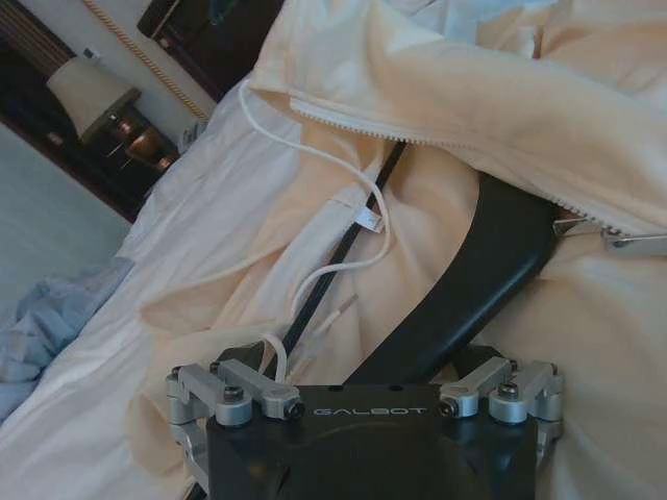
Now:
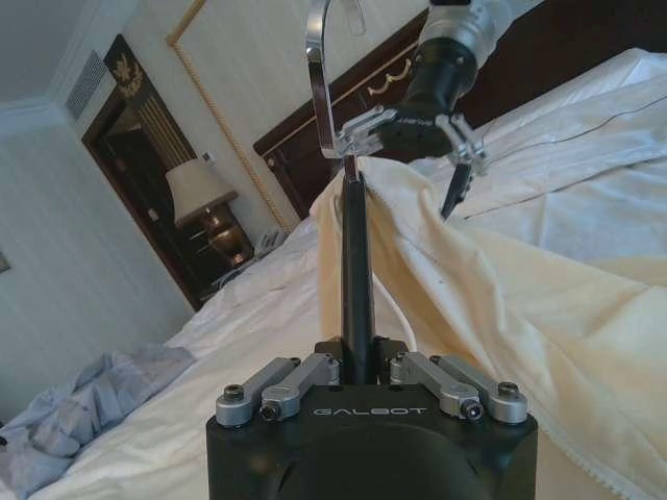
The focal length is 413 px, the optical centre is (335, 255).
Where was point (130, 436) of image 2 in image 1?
[82, 343]
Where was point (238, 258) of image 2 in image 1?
[164, 163]
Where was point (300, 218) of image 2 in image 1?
[216, 101]
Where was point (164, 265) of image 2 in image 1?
[89, 190]
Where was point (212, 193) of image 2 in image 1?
[109, 95]
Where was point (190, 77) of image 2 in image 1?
out of view
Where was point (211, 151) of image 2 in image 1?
[91, 45]
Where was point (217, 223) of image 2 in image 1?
[128, 129]
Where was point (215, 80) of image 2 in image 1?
out of view
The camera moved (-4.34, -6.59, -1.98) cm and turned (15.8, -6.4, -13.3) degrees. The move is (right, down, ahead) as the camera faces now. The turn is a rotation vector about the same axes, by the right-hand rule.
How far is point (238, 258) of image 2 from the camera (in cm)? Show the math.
Same point in image 1: (164, 163)
Lens distortion: small
Corrected for the turn = (164, 163) rotated by (-15.8, 6.4, 13.3) degrees = (231, 250)
Parallax in y = 250 - 258 = -8 px, too small to triangulate
Depth by eye ≈ 267.1 cm
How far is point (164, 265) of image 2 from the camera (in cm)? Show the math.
Same point in image 1: (89, 190)
Lens distortion: small
Corrected for the turn = (89, 190) rotated by (-15.8, 6.4, 13.3) degrees = (159, 258)
Parallax in y = 258 - 265 = -7 px, too small to triangulate
Depth by eye ≈ 367.1 cm
